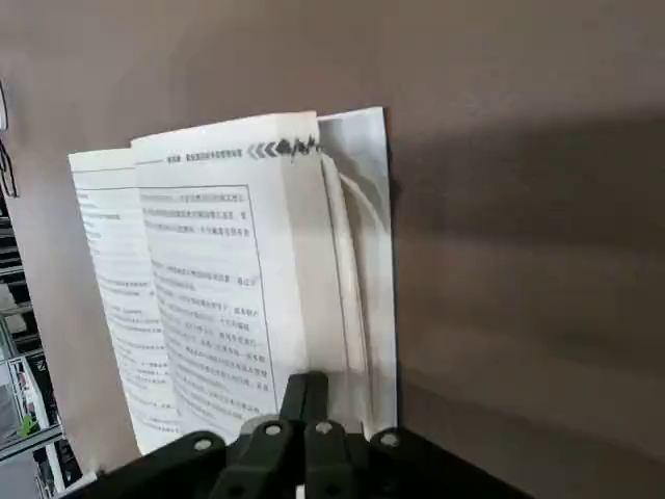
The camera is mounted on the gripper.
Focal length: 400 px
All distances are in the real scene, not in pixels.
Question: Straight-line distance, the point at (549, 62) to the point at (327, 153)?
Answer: 7.6 cm

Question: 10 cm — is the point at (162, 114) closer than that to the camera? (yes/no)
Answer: no

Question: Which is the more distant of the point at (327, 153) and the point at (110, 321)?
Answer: the point at (110, 321)

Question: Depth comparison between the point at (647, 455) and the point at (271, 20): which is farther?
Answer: the point at (271, 20)

